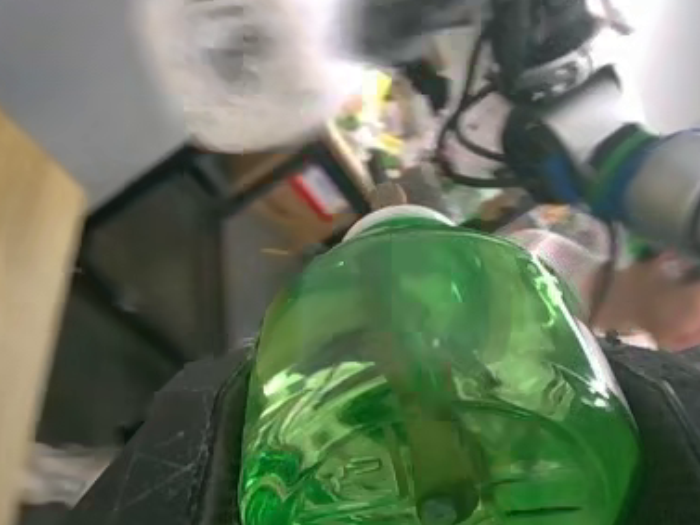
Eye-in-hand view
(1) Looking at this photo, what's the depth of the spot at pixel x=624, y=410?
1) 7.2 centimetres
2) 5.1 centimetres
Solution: 1) 7.2 centimetres
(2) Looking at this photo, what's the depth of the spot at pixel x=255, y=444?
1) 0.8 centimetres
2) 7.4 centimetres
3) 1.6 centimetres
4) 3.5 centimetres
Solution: 2) 7.4 centimetres
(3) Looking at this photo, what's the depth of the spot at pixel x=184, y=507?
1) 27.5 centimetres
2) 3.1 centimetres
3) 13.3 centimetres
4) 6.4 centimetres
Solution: 4) 6.4 centimetres
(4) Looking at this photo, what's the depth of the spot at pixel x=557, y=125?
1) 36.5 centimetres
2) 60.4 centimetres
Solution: 1) 36.5 centimetres
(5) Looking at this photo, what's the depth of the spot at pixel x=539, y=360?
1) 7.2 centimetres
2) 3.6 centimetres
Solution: 1) 7.2 centimetres
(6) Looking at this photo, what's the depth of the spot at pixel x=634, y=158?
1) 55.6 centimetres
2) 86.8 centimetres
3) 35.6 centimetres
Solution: 3) 35.6 centimetres
